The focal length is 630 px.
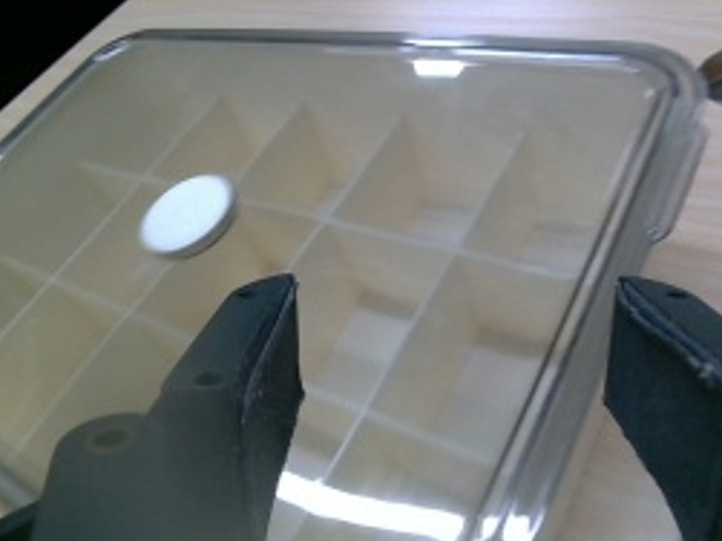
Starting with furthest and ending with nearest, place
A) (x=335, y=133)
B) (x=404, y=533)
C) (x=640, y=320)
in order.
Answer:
(x=335, y=133), (x=404, y=533), (x=640, y=320)

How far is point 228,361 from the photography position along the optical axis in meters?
0.076

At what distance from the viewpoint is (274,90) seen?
30.2 centimetres

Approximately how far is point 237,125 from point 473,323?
0.590ft

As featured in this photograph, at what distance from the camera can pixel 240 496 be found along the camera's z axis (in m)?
0.073

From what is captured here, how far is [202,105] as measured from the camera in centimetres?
34.4

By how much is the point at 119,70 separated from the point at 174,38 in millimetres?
40

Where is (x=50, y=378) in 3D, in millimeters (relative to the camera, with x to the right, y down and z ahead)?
(-132, 46, 273)

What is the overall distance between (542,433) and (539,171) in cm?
13.8

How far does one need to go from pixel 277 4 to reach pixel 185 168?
23.4cm

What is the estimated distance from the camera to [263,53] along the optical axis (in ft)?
0.943

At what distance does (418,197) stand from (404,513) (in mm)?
143

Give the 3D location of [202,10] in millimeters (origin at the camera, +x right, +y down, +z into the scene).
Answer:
(-133, -219, 538)

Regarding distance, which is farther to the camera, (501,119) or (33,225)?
(33,225)

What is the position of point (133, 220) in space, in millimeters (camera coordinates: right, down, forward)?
(-108, -24, 307)

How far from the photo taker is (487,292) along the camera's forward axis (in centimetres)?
21.9

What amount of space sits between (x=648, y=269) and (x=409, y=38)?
13.0cm

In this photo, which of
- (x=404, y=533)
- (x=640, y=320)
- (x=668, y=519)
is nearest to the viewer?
(x=640, y=320)

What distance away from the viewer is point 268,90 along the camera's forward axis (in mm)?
305

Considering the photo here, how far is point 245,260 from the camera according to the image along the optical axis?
0.945ft

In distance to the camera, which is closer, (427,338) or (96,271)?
(427,338)

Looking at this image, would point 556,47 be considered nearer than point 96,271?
Yes

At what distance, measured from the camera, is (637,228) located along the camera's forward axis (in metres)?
0.157
